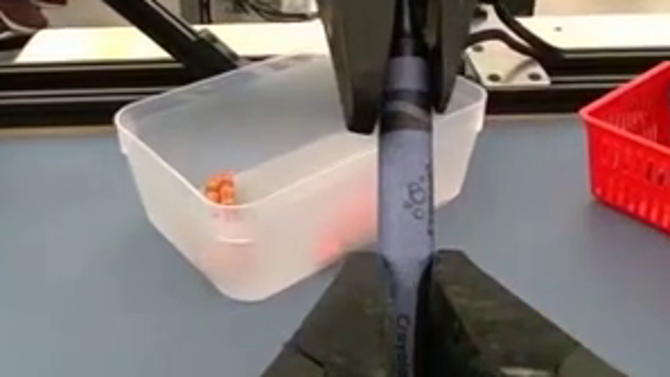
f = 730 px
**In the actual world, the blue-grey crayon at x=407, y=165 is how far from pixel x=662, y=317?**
0.301 m.

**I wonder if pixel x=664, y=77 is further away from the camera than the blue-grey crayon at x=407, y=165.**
Yep.

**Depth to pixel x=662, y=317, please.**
0.361 m.

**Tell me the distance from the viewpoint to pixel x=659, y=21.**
0.687 m.

